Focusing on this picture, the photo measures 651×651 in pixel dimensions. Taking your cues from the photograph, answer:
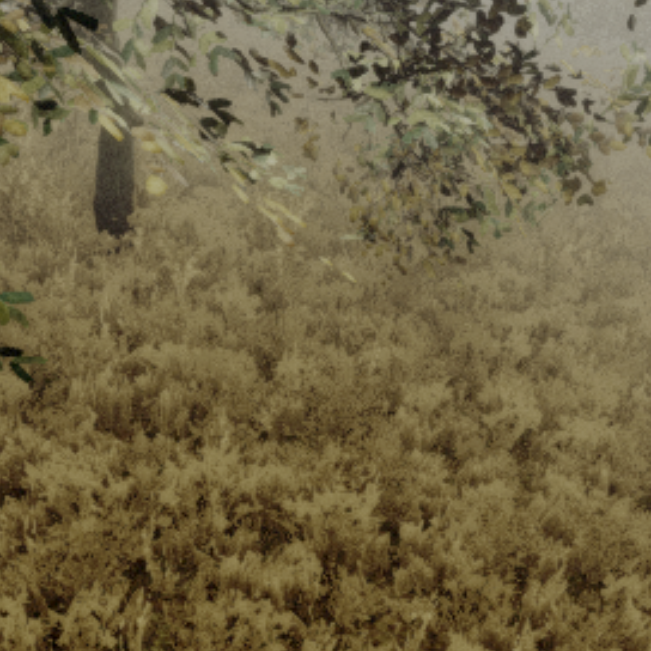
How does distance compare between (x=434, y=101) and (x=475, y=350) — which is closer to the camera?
(x=434, y=101)

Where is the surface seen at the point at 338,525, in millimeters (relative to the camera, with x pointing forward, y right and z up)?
(5006, 98, -1352)

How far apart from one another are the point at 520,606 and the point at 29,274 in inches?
226

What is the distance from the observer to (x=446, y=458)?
22.1 ft

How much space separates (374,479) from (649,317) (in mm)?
5587

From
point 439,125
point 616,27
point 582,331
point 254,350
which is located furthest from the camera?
point 616,27

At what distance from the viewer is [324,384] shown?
6.46m

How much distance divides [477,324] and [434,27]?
3.08m

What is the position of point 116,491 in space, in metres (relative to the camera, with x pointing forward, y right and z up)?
(4.90, -1.29, -1.07)

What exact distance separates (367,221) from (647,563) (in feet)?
13.1

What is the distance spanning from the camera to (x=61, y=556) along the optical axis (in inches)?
176

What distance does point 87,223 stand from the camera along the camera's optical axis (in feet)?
28.4

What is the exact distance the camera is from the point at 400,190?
665 cm

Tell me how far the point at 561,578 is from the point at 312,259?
5.13 meters

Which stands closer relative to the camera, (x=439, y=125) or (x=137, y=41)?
(x=439, y=125)

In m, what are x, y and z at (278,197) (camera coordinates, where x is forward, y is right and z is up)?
(11.00, -0.56, 1.64)

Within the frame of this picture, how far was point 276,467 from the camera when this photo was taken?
5.42m

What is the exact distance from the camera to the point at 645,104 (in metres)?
7.17

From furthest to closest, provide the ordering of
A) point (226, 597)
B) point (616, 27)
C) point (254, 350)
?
1. point (616, 27)
2. point (254, 350)
3. point (226, 597)

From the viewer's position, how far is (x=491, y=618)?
183 inches

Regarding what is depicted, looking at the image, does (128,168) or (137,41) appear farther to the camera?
(128,168)

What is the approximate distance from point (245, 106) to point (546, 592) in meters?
12.7

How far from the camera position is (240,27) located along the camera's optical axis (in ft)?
76.3
